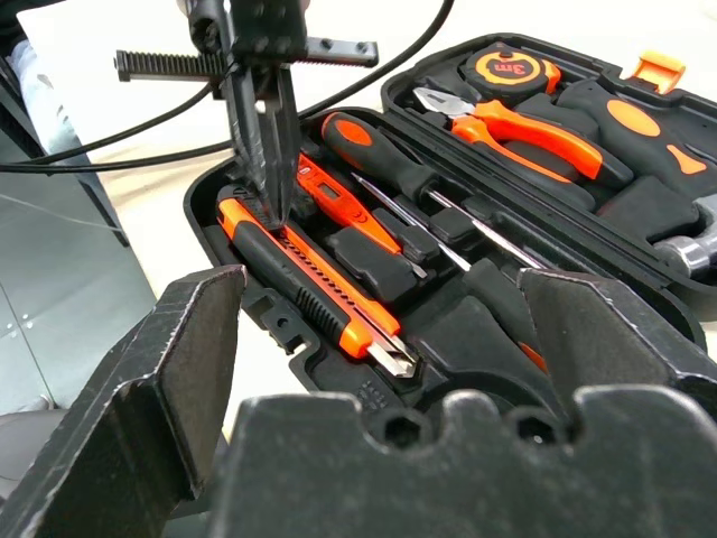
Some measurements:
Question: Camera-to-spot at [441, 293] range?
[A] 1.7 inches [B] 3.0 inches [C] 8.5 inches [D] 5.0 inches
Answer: C

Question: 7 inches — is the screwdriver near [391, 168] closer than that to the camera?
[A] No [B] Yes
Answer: A

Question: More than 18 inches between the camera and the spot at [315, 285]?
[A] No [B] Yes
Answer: A

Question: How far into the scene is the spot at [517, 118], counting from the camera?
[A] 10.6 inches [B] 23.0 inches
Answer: A

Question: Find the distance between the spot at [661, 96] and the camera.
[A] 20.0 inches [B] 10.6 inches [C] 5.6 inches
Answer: B

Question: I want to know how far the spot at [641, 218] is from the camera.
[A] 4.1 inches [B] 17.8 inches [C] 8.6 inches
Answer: C

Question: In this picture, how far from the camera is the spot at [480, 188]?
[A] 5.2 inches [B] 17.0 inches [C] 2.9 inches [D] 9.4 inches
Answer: D

